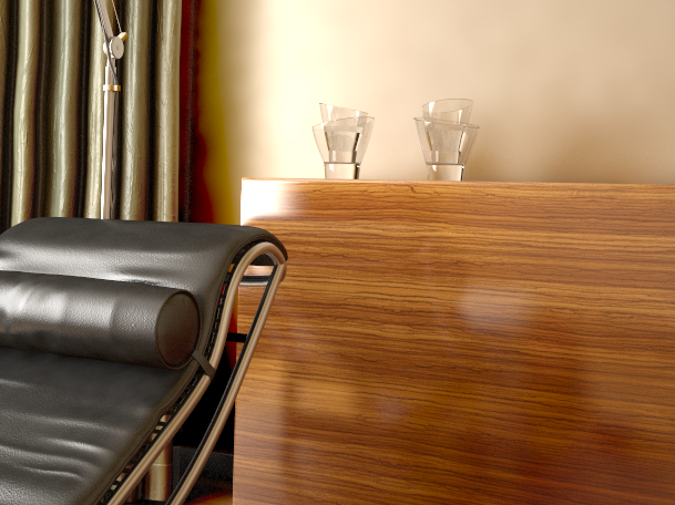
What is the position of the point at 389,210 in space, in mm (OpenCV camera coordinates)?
(116, -93, 2183)

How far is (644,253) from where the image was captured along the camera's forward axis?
1.95 m

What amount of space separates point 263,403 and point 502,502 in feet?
1.95

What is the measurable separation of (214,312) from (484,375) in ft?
2.27

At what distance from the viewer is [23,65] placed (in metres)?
2.58

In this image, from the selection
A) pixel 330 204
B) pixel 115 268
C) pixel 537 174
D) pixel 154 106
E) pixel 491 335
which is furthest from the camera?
pixel 154 106

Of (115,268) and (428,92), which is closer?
(115,268)

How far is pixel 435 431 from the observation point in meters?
2.16

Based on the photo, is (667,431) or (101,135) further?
(101,135)

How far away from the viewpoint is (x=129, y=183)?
8.72ft

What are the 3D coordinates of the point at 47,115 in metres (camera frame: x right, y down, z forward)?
(-0.80, -0.38, 2.65)

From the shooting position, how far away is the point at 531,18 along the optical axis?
247 centimetres

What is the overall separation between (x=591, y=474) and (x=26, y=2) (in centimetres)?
183

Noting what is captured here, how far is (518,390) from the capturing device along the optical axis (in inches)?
81.7

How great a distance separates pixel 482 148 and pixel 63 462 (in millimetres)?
1440

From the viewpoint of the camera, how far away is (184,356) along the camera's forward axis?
1.60 metres

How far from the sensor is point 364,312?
2.22 metres

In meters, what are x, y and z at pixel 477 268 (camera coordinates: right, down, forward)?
(0.30, 0.03, 2.10)

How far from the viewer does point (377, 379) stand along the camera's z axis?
2213mm

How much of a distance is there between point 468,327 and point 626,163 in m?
0.62

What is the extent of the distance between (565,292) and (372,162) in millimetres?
819

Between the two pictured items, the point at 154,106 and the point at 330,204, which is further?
the point at 154,106

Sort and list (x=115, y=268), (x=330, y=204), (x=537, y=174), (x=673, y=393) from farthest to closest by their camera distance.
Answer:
(x=537, y=174), (x=330, y=204), (x=673, y=393), (x=115, y=268)
